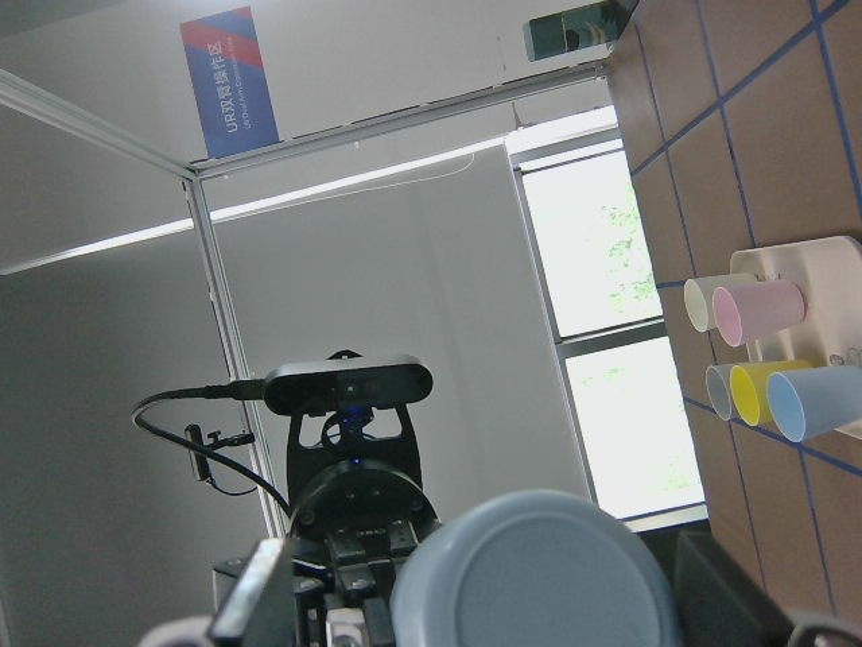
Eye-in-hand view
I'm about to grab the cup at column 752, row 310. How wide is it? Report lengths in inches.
2.5 in
